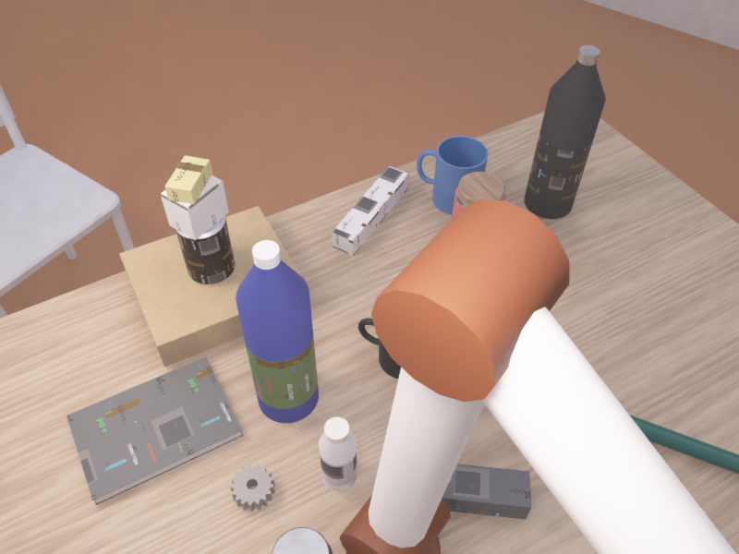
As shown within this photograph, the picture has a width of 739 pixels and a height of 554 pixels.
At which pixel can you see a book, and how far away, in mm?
(151, 428), 956 mm

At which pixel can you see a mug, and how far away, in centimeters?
(451, 174), 119.0 centimeters

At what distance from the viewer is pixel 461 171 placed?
3.862 ft

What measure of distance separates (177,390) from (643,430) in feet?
2.141

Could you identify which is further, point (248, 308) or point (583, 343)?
point (583, 343)

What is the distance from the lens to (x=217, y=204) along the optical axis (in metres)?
0.990

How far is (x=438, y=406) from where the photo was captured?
1.583 ft

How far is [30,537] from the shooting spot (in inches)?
34.36

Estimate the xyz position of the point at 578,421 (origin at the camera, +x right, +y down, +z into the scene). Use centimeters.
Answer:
(11.9, 8.2, 39.7)

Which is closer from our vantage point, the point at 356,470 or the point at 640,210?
the point at 356,470

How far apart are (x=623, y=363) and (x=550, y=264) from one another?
2.310 ft

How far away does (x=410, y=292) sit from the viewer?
38.7 cm

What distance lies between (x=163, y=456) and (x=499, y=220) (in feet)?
2.222

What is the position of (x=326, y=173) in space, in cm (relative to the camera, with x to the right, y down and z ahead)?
(-16.1, -38.9, 260.3)

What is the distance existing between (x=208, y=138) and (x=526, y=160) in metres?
1.692

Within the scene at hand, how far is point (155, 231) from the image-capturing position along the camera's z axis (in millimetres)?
2398

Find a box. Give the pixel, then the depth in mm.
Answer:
(369, 210), 1208 mm

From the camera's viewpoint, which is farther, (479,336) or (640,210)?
(640,210)

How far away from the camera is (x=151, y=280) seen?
1.080m

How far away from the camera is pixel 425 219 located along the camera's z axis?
4.099 feet
